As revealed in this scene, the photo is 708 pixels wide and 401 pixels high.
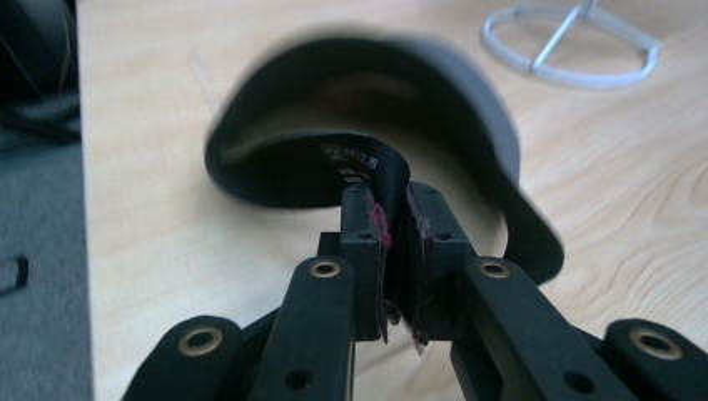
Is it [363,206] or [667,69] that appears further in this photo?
[667,69]

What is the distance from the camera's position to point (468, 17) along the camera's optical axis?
35.1 centimetres

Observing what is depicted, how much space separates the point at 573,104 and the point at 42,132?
1.371 metres

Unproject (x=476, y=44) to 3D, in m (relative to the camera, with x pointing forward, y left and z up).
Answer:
(0.311, -0.106, 0.135)

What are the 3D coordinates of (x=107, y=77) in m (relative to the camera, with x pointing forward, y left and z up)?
(0.266, 0.182, 0.091)

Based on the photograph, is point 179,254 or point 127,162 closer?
point 179,254

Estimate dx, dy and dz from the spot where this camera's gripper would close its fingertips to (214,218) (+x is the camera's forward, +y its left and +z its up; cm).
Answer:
(6.6, 7.9, -0.1)

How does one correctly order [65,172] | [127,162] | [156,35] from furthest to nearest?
[65,172] > [156,35] > [127,162]

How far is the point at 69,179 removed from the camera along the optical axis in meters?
1.052

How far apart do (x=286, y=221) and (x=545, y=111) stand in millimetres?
190

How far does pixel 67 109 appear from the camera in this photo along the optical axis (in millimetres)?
1185

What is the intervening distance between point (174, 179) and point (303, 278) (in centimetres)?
15.7

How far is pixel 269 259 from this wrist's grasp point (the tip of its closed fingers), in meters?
0.072

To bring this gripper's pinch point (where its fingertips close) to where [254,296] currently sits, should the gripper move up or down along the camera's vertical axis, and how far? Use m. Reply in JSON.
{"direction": "down", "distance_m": 0.033}

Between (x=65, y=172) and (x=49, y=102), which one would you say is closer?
(x=65, y=172)

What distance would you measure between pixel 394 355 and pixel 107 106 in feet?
0.797

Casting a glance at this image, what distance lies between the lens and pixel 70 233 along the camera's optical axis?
0.925 metres

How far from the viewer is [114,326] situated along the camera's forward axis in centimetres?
14.2

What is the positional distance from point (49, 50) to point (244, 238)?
1.445m

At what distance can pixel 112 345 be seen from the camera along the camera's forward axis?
137 millimetres

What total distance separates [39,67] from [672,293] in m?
1.601

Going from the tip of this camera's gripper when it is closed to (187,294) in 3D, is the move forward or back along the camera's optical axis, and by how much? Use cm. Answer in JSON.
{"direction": "forward", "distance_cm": 3.8}

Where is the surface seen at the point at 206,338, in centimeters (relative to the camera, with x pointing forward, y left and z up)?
(5.9, 2.4, -2.3)

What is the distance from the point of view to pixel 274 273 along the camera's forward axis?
159 millimetres

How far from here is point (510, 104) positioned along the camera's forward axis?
0.818 feet

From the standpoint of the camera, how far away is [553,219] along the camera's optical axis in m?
0.182

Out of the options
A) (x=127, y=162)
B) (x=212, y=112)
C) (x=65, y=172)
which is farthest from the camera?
(x=65, y=172)
